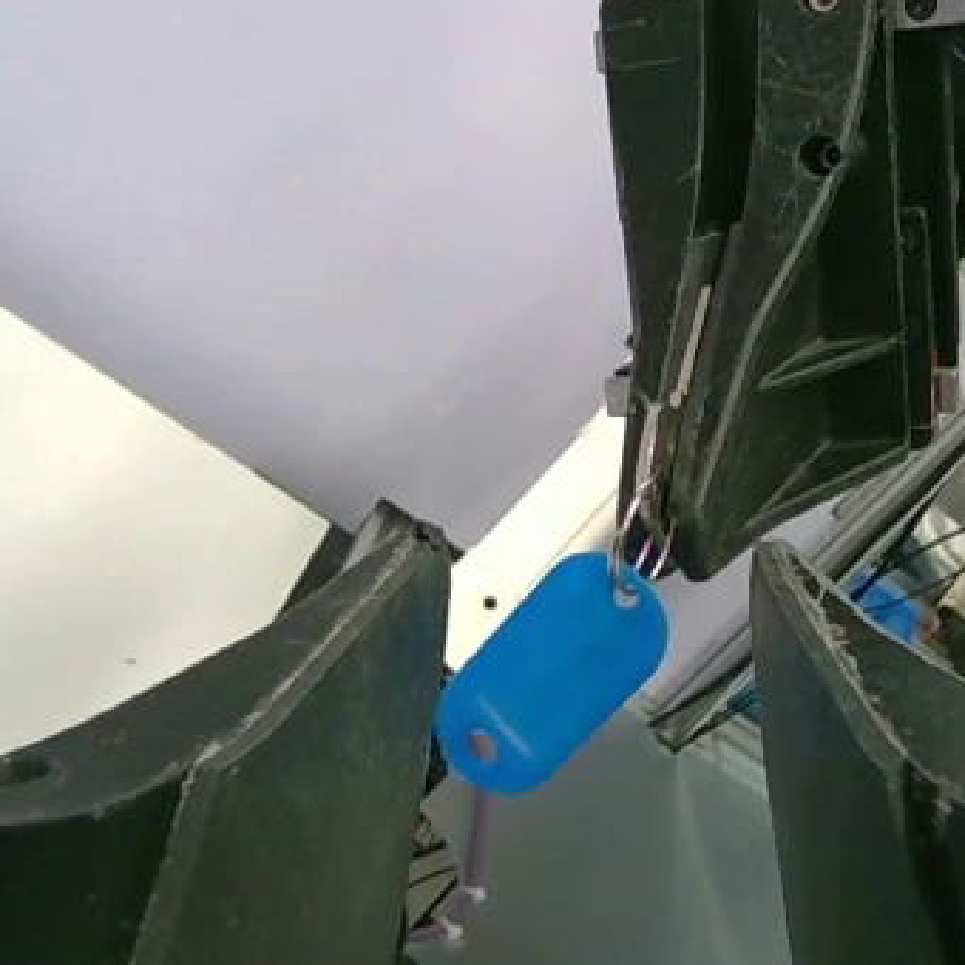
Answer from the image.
Q: How long is a straight line from the fingertips to the blue tag at 574,651? (in mm) Roughly is fine. Number only.
A: 26
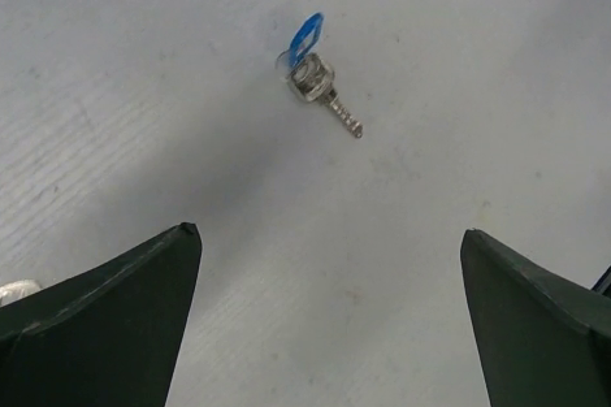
Q: How long is a straight line from the fingertips to the blue tag at 308,34? (in mm) Roughly is fine. Number only.
A: 156
